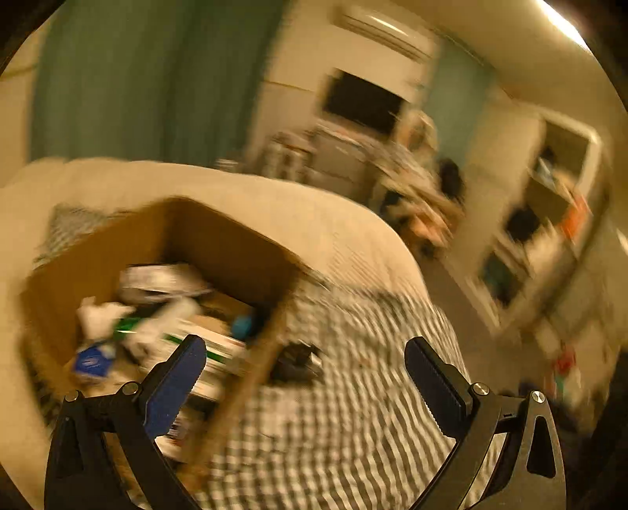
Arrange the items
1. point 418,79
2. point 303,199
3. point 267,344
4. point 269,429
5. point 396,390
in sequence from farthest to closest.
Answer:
point 418,79, point 303,199, point 396,390, point 269,429, point 267,344

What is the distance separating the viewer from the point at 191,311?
10.50 inches

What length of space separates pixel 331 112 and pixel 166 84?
1596 mm

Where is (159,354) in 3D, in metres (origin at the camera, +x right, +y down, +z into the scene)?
(-0.153, 0.090, 0.210)

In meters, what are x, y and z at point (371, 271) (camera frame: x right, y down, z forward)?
(0.151, 0.007, 0.536)

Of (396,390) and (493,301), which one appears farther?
(493,301)

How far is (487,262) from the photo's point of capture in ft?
6.581

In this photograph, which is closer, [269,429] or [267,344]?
[267,344]

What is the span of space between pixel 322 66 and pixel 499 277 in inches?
103.91

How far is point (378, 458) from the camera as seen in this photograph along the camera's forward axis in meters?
0.247

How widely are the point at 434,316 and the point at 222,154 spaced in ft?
7.551

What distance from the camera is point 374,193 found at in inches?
78.33

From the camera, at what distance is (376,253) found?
1.851ft

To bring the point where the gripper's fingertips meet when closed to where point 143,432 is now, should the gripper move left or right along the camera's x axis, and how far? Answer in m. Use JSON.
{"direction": "left", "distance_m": 0.045}

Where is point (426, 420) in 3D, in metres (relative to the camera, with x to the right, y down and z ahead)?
(0.195, 0.244, 0.296)

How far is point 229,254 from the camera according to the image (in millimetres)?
342

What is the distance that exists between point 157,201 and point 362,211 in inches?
21.59

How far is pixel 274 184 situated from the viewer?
661 millimetres

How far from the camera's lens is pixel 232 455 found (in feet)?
0.684

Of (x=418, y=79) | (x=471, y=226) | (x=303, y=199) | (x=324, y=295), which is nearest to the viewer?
(x=324, y=295)

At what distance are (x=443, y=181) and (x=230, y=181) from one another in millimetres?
2343

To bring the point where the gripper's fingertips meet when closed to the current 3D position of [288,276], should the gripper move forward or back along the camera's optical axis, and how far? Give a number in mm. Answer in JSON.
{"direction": "forward", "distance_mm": 189}

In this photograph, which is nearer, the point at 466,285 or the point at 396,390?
the point at 396,390

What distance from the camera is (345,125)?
1954 millimetres

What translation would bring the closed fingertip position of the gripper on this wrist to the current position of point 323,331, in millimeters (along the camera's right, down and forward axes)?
(32, 74, 276)

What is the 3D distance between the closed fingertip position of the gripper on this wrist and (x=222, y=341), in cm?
15.7

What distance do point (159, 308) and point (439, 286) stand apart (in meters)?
2.283
